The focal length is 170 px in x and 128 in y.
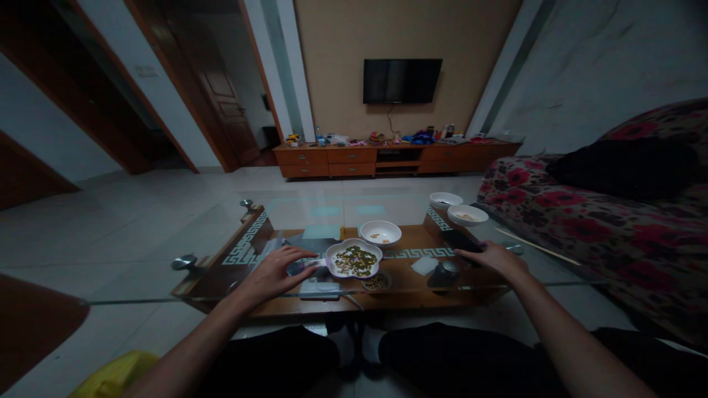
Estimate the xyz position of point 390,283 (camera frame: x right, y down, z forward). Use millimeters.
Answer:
(158, 451, 696)

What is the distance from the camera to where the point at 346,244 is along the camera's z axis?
49.7 cm

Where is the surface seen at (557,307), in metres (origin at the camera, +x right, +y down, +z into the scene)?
(0.338, 0.235, 0.281)

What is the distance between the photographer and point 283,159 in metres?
1.765

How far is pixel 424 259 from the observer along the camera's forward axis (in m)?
0.831

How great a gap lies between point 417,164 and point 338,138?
949mm

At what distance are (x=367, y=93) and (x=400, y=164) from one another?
402.4cm

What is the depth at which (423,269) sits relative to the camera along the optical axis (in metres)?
0.772

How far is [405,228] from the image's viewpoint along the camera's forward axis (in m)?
1.105

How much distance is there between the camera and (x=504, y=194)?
111.6cm

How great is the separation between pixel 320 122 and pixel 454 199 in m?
1.839

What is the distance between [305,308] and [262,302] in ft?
1.496

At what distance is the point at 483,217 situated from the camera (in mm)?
597

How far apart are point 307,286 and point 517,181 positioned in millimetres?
1359

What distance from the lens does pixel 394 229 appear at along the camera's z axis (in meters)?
0.522

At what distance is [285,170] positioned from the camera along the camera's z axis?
1.885m

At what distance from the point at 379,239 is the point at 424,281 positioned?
40.3 centimetres

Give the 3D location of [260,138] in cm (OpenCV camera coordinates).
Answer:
(-177.0, -159.7, 337.8)
